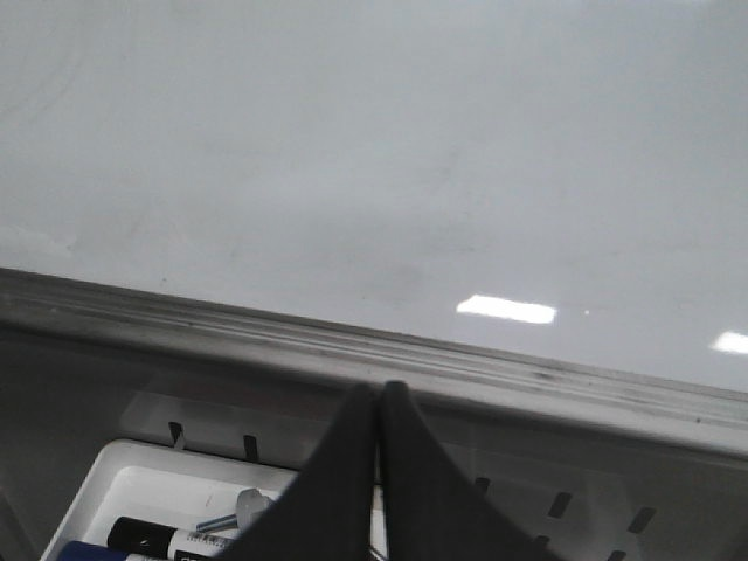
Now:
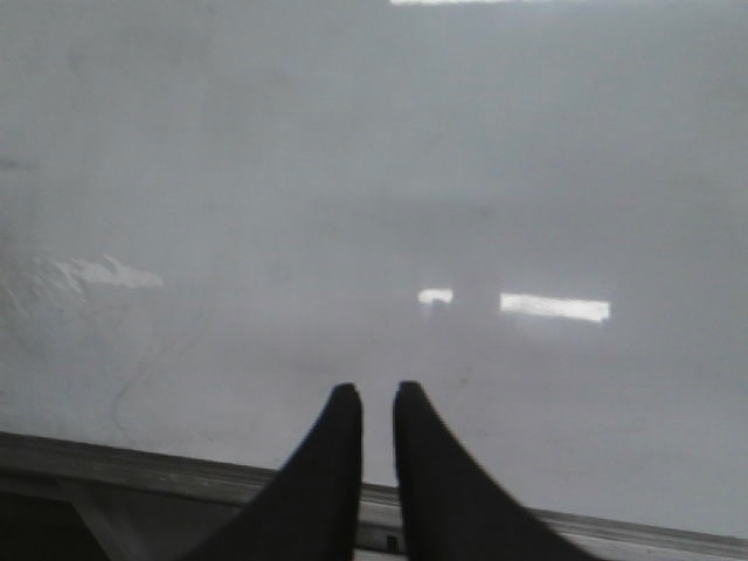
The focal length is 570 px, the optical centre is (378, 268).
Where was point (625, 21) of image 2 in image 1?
out of view
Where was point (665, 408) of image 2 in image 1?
[712, 213]
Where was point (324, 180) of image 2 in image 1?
out of view
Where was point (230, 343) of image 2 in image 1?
[98, 103]
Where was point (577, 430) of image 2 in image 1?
[587, 243]
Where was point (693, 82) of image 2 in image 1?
out of view
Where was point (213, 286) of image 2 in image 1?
[79, 19]
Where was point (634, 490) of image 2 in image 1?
[658, 329]
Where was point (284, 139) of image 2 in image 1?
out of view
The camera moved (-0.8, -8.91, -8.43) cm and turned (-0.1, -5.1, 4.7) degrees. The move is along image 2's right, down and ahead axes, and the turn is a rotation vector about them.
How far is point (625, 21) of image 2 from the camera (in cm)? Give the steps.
Same point in image 1: out of view, so can't triangulate
Depth by eye ≈ 25.6 cm
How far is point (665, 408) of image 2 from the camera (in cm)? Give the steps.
Same point in image 1: (712, 213)
Lens distortion: small
Without the rotation = (712, 213) rotated by (0.1, 5.1, -4.7) degrees = (778, 178)
Parallax in y = 178 − 408 = -230 px
Pixels from centre = 178 − 268 = -90 px
Depth = (focal length × move down − pixels from centre × move ahead) / parallax = (570 × (-8.91) − (-90) × (-8.43)) / (-230) = (-5078.7 − 758.7) / (-230) = -5837.4 / (-230) = 25.4 cm
